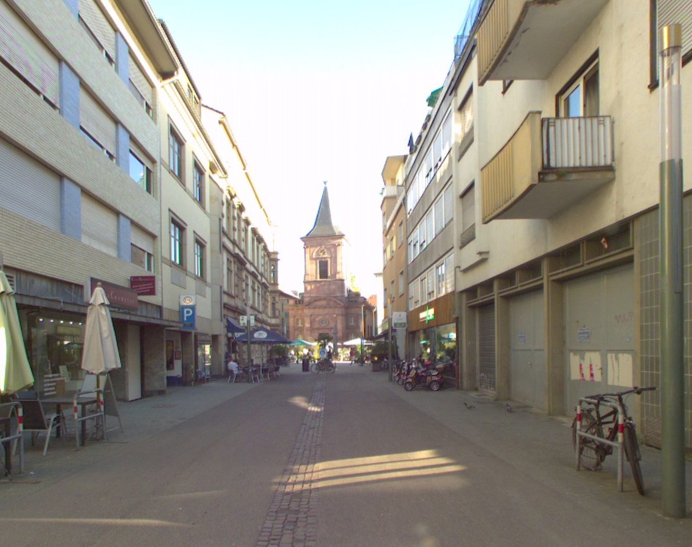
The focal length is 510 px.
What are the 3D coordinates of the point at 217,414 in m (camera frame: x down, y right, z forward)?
(3.52, -3.26, 12.31)

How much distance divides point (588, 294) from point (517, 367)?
461 cm

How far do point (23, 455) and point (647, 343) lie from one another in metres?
9.33

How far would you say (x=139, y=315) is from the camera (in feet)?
54.8

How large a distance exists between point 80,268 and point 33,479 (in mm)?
7913

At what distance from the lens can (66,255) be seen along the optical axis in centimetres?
1200

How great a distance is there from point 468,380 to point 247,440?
12091 millimetres

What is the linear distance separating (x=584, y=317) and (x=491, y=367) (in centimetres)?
668

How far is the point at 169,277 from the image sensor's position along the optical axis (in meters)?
20.4

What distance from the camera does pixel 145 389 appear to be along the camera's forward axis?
18337mm

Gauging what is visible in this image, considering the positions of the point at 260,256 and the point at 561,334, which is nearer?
the point at 561,334

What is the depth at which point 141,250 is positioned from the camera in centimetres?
1880

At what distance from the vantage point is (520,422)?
10.6 meters

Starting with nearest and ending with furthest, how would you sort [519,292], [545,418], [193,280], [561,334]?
1. [545,418]
2. [561,334]
3. [519,292]
4. [193,280]

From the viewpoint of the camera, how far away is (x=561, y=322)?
12084mm

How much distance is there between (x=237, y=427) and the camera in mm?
10349

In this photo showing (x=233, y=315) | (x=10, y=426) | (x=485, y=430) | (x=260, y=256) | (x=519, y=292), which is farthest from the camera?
(x=260, y=256)

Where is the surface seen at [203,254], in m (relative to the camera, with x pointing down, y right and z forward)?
(-0.93, -7.62, 27.00)

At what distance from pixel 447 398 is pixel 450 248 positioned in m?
6.99

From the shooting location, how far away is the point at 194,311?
21599 mm

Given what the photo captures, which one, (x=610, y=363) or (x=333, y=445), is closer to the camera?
(x=333, y=445)

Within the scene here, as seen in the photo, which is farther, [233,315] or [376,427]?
[233,315]

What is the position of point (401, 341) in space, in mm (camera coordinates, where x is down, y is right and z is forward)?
(4918, 3932, 36981)
